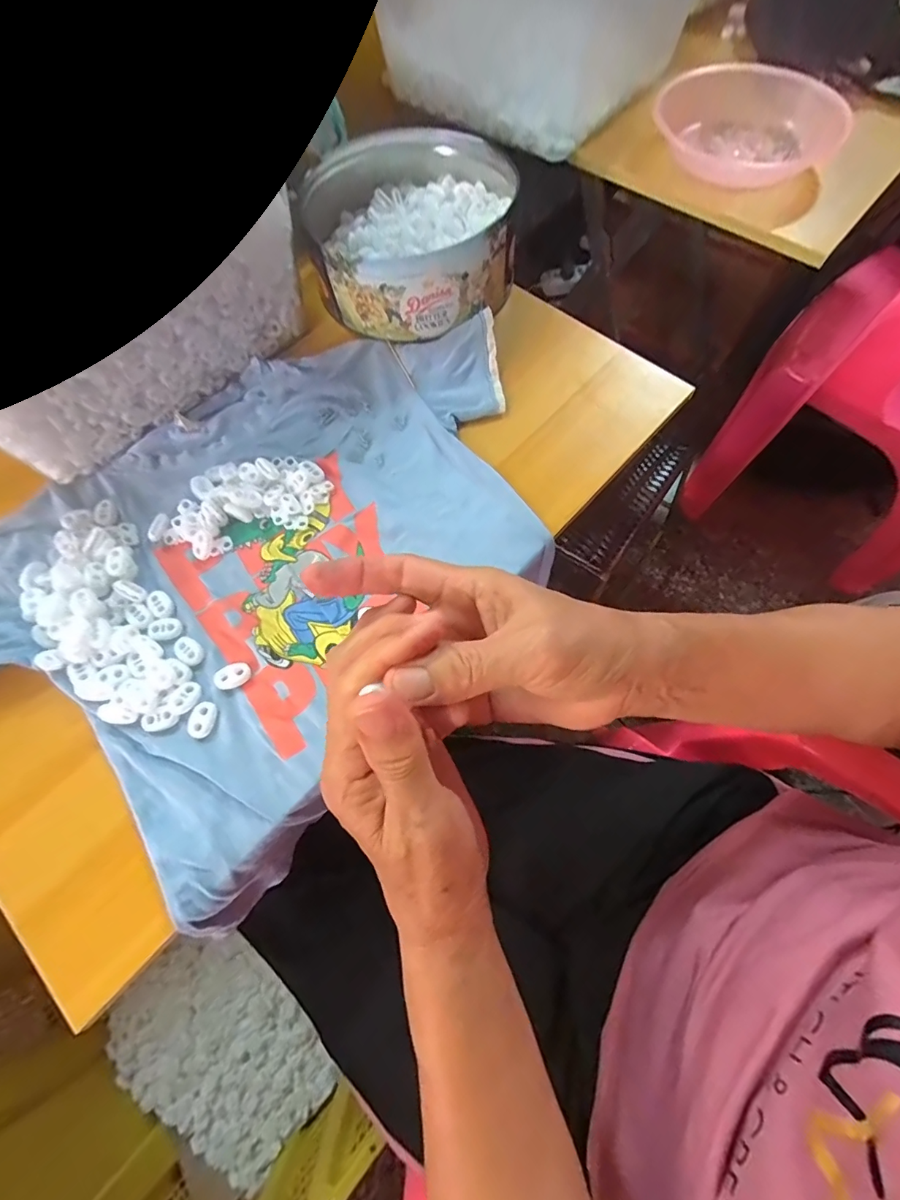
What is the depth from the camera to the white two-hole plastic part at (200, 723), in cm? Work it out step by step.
Edge pixels: (202, 701), (202, 740)
True size across the line of sight ~ 2.5 cm
Size in pixels = 740 - 701 = 39 px
Focal length ~ 480 px
Distance from the camera = focal length * true size / size in pixels = 480 * 2.5 / 39 = 30.8 cm
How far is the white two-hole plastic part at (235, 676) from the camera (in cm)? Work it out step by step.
Edge pixels: (214, 684), (251, 668)
True size across the line of sight ~ 2.7 cm
Size in pixels = sqrt((251 - 214)**2 + (684 - 668)**2) = 40 px
Distance from the camera = focal length * true size / size in pixels = 480 * 2.7 / 40 = 32.4 cm
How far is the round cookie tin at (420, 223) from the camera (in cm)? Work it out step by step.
Edge pixels: (302, 231), (513, 231)
True size across the line of sight ~ 19.7 cm
Size in pixels = 513 - 302 = 211 px
Distance from the camera = focal length * true size / size in pixels = 480 * 19.7 / 211 = 44.8 cm
